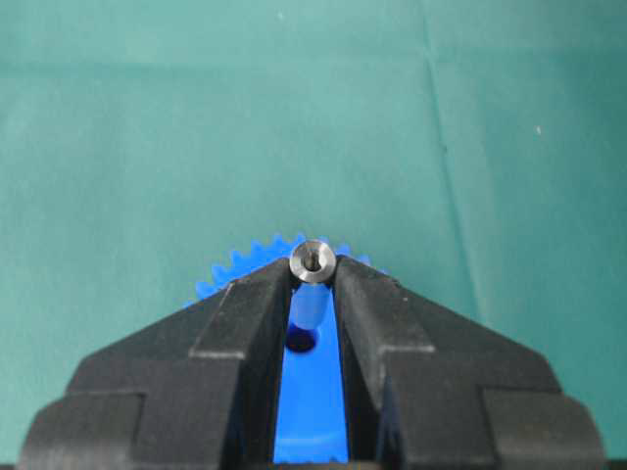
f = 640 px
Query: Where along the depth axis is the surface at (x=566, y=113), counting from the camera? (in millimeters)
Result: roughly 297 millimeters
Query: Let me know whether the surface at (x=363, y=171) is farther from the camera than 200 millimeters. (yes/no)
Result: yes
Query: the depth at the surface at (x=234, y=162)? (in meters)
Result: roughly 0.277 meters
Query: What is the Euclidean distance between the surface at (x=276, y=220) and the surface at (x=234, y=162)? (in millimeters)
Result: roughly 33 millimeters
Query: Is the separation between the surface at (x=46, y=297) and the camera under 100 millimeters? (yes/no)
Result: no
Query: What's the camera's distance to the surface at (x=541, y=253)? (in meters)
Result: roughly 0.272 meters
